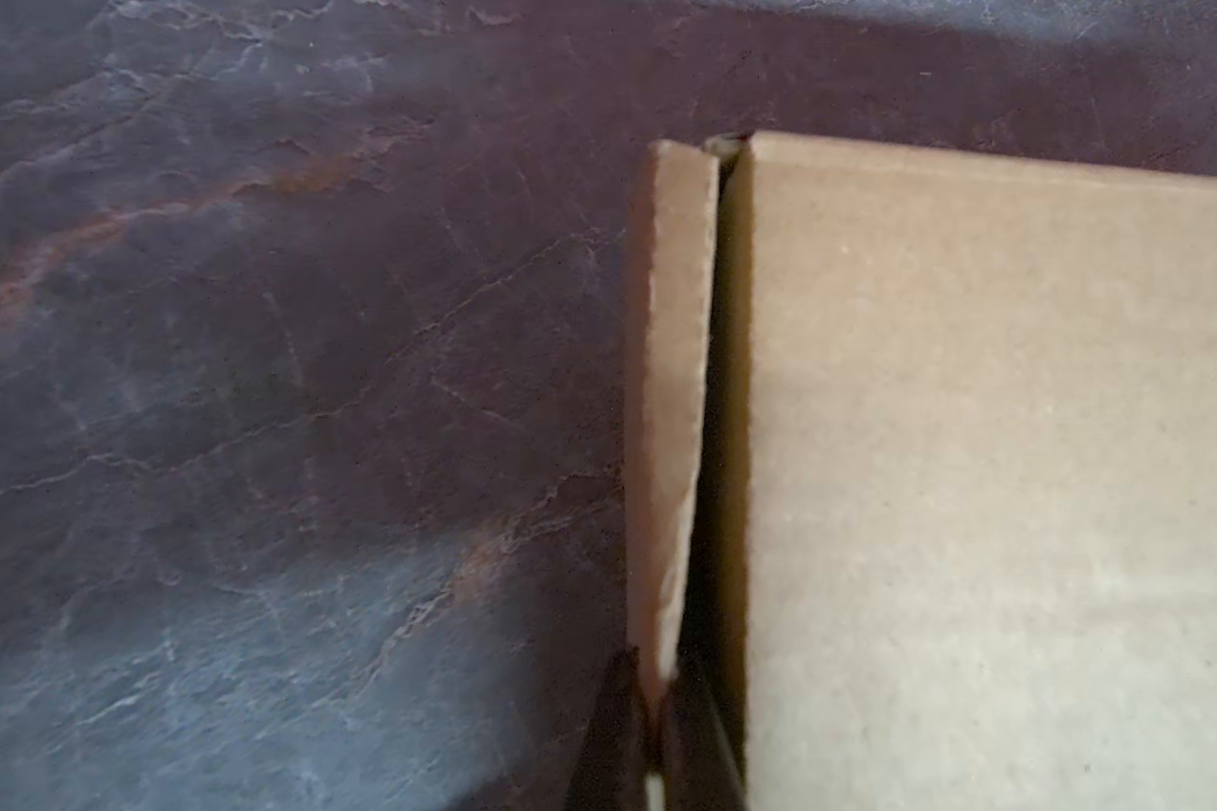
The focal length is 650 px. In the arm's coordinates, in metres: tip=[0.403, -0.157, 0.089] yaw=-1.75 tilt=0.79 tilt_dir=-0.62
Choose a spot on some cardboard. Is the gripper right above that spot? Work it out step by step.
Cardboard: pixel (1133, 578)
Where the gripper would land: (521, 600)
Error right in the image ≈ 0.078 m
Error up in the image ≈ 0.012 m
Image right, in the arm's axes = (cos(yaw), sin(yaw)) = (cos(-1.75), sin(-1.75)) = (-0.178, -0.984)
Image up, in the arm's axes = (-sin(yaw), cos(yaw)) = (0.984, -0.178)
Move = error right * image right + error up * image up = 0.078 * (-0.178, -0.984) + 0.012 * (0.984, -0.178) = (-0.002, -0.079) m
Target = tip + move = (0.403, -0.157) + (-0.002, -0.079) = (0.401, -0.236) m
Distance to move = sqrt((-0.002)^2 + (-0.079)^2) = 0.079 m
Lined up (within 0.02 m)? 0.079 >= 0.02, so no
